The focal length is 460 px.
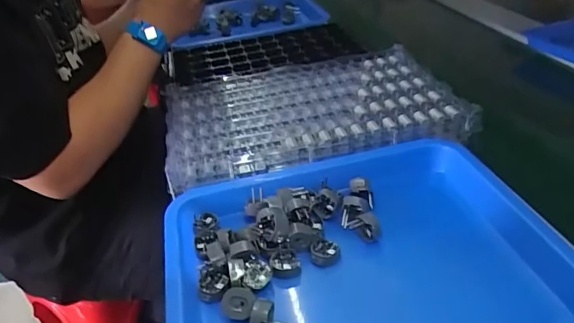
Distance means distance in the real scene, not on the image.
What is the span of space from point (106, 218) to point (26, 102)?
0.766ft

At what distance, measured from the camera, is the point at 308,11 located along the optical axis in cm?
103.5

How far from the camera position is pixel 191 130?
0.585 meters

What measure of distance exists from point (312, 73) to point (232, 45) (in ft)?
0.819

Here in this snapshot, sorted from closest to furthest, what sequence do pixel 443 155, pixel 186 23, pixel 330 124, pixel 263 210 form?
1. pixel 263 210
2. pixel 443 155
3. pixel 330 124
4. pixel 186 23

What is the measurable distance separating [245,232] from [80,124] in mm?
277

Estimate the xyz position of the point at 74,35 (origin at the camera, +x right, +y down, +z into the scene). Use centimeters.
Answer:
(-36.3, -21.6, 77.8)

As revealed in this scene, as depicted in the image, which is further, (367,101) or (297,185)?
(367,101)

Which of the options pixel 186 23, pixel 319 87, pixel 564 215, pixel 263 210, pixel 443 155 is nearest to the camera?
pixel 263 210

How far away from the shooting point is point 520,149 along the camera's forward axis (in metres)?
1.116

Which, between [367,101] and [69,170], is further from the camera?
[367,101]

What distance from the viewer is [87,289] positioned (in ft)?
2.359

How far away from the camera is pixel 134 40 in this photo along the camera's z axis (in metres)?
0.646

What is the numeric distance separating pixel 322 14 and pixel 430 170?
59.2cm

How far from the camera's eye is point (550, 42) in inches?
34.79

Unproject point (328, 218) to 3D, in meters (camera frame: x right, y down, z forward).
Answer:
(0.043, 0.059, 0.472)

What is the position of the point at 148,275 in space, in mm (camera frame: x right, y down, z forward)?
(-215, 176, 706)

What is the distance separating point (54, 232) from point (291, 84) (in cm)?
40.3

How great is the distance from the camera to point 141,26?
0.632 meters

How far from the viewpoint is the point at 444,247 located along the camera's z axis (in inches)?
20.13

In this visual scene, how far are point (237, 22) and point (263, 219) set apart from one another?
75.2cm

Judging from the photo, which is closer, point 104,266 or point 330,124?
point 330,124

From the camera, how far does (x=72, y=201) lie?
66.8 centimetres
